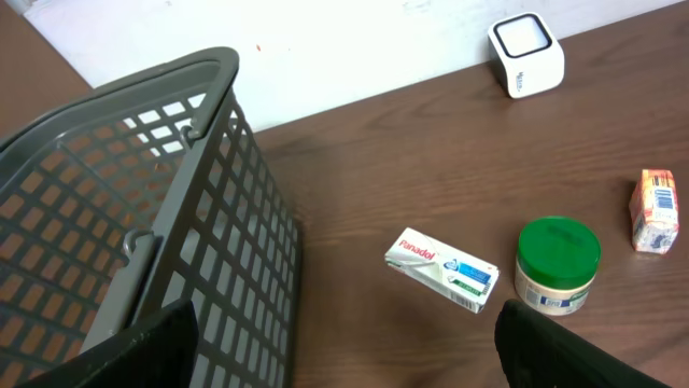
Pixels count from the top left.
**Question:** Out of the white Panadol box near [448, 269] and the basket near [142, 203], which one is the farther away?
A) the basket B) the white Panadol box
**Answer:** A)

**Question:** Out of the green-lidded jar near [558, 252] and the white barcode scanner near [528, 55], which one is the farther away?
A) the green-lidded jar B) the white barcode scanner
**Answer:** B)

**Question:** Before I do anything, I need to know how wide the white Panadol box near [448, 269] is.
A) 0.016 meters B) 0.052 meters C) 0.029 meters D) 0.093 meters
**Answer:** B)

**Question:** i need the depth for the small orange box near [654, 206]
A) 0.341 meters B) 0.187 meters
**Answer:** A)

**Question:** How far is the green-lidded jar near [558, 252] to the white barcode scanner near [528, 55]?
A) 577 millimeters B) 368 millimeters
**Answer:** B)

